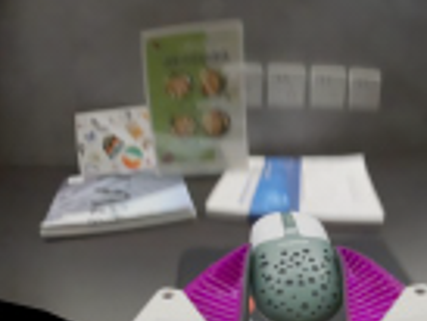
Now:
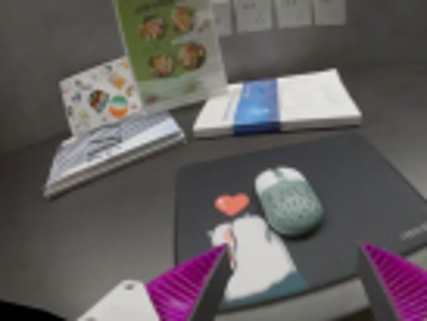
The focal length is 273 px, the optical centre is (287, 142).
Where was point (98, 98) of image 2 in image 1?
[112, 143]
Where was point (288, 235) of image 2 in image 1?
out of view
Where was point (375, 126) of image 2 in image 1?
[397, 228]
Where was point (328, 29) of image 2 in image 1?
[360, 112]
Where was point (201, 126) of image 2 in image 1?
[214, 204]
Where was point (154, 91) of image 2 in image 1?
[171, 150]
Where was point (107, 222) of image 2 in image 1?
[102, 289]
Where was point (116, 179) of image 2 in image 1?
[118, 242]
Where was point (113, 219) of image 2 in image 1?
[109, 288]
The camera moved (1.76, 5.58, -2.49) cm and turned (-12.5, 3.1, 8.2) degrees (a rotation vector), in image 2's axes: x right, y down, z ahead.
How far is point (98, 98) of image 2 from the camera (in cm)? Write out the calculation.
In image 1: (112, 143)
Lens distortion: too large to triangulate
Depth ≈ 54.5 cm
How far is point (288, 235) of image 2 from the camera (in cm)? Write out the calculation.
In image 1: out of view, so can't triangulate
Depth ≈ 27.2 cm
